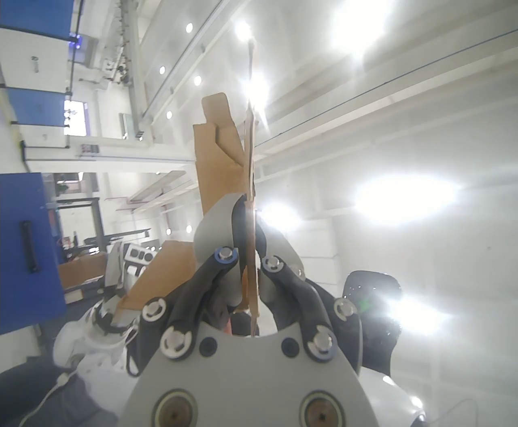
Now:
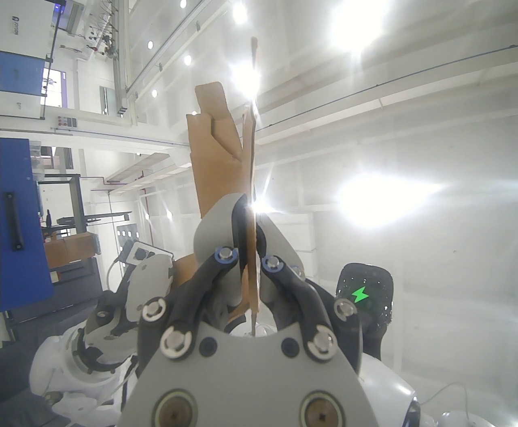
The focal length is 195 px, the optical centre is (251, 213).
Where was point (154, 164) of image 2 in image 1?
[173, 181]
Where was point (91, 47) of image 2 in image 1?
[107, 78]
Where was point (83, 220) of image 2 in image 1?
[104, 240]
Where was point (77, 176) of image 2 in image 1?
[97, 199]
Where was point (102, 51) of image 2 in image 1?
[118, 81]
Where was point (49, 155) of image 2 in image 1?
[77, 180]
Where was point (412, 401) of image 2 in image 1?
[416, 419]
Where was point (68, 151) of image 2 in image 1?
[94, 175]
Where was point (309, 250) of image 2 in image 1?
[331, 256]
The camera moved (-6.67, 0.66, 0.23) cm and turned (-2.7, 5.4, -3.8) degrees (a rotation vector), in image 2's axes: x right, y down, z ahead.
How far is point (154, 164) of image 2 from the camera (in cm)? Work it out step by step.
Same point in image 1: (173, 181)
Lens distortion: small
Without the rotation = (173, 181) rotated by (2.7, -5.4, 3.8) degrees = (153, 164)
Parallax in x = 153 - 154 = -1 px, too small to triangulate
Depth by eye ~ 754.2 cm
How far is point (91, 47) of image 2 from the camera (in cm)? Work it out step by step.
Same point in image 1: (107, 78)
Lens distortion: too large to triangulate
Depth by eye ~ 494.7 cm
